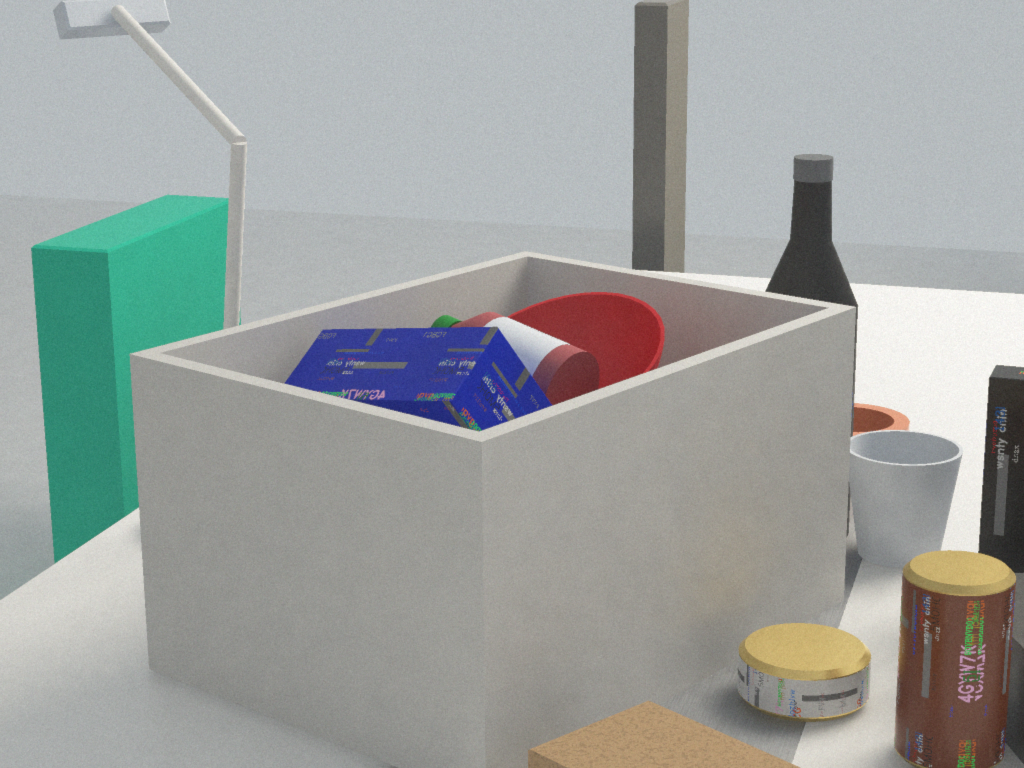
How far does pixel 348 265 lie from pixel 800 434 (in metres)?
4.355

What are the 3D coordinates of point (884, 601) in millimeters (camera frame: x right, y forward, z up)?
(272, 1458, -159)

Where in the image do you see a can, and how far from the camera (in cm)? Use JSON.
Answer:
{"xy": [804, 672], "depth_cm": 125.3}

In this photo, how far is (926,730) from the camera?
1188 mm

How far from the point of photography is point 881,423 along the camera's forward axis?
1.750m

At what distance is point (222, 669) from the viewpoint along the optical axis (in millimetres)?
1297

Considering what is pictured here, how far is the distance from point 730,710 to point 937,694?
152mm

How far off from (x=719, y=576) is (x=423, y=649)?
24.2cm

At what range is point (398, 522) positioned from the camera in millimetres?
1160

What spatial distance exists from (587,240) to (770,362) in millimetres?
4662

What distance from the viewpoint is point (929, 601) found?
1.167 m

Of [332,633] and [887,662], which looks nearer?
[332,633]

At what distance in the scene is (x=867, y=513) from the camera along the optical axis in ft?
4.972

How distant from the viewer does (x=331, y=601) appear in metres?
1.213

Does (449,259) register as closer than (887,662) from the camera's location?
No

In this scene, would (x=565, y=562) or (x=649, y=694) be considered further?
(x=649, y=694)

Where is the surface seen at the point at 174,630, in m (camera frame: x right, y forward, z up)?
(-0.223, 1.321, -0.163)

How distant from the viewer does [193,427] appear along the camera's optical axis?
49.70 inches
